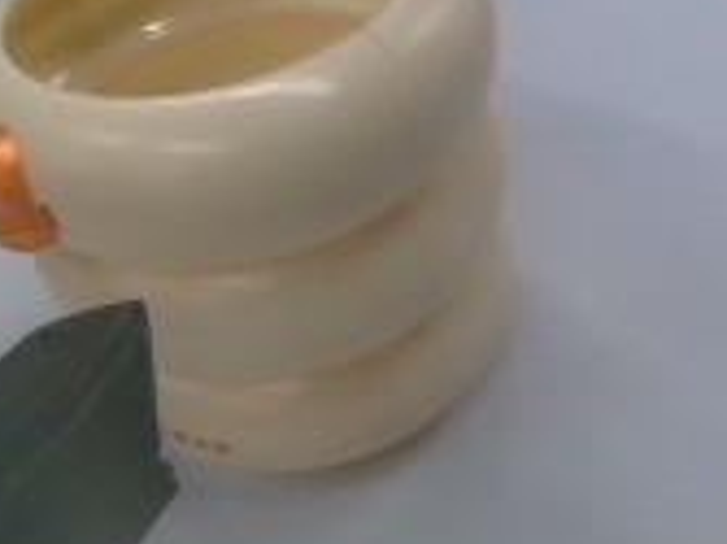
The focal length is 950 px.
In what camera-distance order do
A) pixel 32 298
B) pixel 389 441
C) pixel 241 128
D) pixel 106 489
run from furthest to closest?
pixel 32 298 > pixel 389 441 > pixel 241 128 > pixel 106 489

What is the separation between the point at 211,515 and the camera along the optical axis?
8.30 inches

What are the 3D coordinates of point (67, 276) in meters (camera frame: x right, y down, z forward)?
(-0.056, 0.001, 0.186)

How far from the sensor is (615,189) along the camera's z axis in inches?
10.34

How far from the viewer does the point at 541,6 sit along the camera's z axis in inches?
13.19

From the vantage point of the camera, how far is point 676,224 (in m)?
0.25

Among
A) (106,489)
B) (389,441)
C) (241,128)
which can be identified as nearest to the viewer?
(106,489)

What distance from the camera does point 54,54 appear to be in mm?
202

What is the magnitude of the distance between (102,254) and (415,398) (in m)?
0.07

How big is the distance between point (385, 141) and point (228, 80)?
0.08 m

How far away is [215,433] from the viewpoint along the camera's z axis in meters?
0.20

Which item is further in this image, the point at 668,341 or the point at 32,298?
the point at 32,298

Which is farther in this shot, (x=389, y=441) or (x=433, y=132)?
(x=389, y=441)

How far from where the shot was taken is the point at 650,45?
12.11 inches

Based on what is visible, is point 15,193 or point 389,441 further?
point 389,441

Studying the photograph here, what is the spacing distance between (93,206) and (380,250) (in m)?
0.05

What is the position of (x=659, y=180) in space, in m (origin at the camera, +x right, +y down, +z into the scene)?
(0.084, -0.026, 0.262)

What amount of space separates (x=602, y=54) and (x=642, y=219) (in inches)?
3.18

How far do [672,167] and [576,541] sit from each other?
12.1 cm

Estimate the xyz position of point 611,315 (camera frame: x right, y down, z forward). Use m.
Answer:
(0.062, 0.011, 0.231)

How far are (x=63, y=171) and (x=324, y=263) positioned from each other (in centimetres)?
4.6

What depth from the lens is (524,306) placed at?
23.7cm

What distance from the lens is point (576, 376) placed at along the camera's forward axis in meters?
0.22
